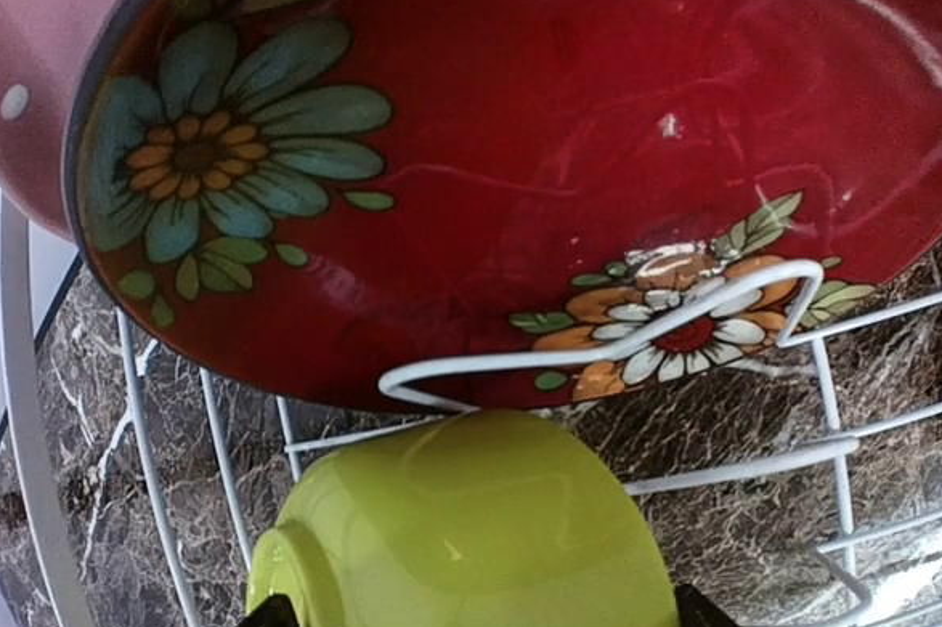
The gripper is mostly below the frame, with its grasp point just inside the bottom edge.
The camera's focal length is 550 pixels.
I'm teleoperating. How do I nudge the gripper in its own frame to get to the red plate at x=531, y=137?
Right: 6 mm, up: 82 mm and forward: 13 mm.

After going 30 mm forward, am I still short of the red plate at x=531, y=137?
No.

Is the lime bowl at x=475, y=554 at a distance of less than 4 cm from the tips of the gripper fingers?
Yes.

